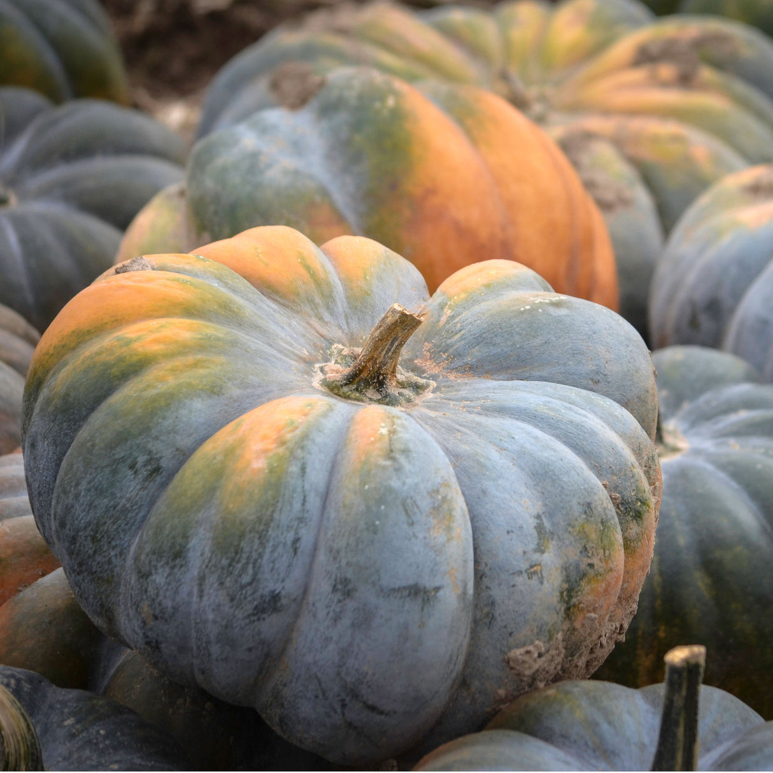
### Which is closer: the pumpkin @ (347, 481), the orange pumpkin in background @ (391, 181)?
the pumpkin

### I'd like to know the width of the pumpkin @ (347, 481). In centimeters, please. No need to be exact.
33 cm

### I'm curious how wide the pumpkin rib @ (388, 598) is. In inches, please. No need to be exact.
3 in

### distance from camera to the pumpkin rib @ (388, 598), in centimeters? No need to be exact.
66 cm

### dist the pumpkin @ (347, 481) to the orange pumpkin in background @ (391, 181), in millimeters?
392 mm

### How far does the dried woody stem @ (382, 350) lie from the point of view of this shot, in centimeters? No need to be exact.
73 cm

